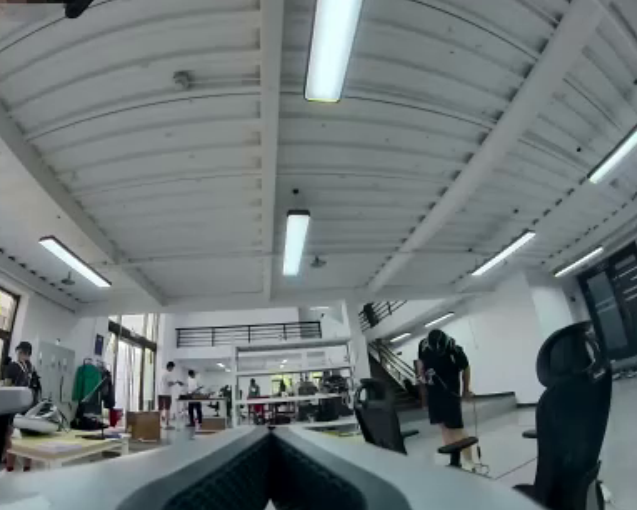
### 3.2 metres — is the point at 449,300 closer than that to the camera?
Nope.

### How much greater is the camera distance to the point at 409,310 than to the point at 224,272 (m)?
2.40 metres.

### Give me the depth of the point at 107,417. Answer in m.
3.45 metres.

